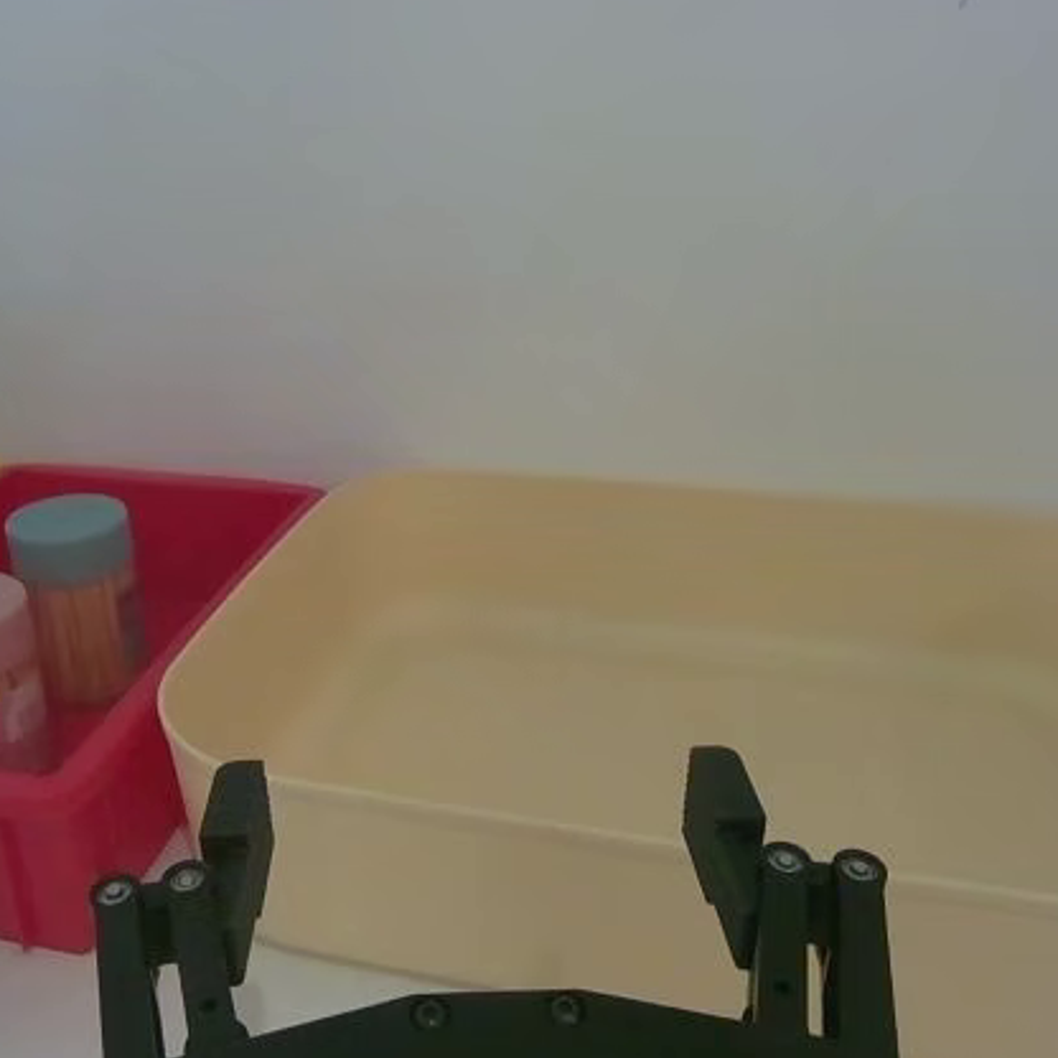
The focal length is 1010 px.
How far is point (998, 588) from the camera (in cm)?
44.8
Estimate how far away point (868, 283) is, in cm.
42.1
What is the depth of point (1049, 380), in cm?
42.2
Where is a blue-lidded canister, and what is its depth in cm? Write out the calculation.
Pixel: (69, 545)
Edges: (62, 498), (96, 701)
Size in pixels = sqrt((96 - 62)^2 + (701 - 498)^2) = 206 px
Actual size ≈ 8.9 cm
Depth = focal length * actual size / size in pixels = 1010 * 8.9 / 206 = 43.6 cm
